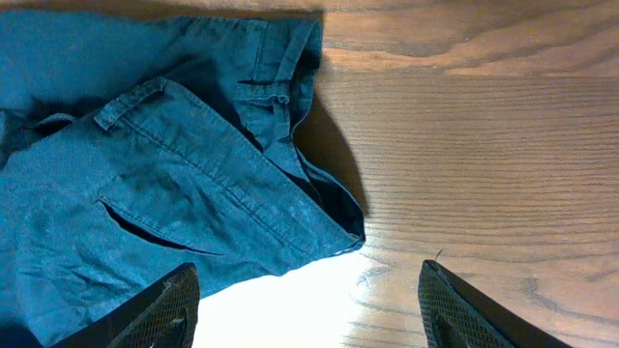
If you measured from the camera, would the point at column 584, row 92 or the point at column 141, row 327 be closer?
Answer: The point at column 141, row 327
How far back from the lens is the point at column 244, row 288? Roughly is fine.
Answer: 327 mm
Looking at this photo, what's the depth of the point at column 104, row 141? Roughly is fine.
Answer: 236 mm
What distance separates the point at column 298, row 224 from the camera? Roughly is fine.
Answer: 253 mm
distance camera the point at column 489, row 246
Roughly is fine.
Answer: 287 mm
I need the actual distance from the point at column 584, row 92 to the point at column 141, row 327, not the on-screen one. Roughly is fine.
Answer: 326 mm
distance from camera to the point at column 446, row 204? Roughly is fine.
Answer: 281 mm
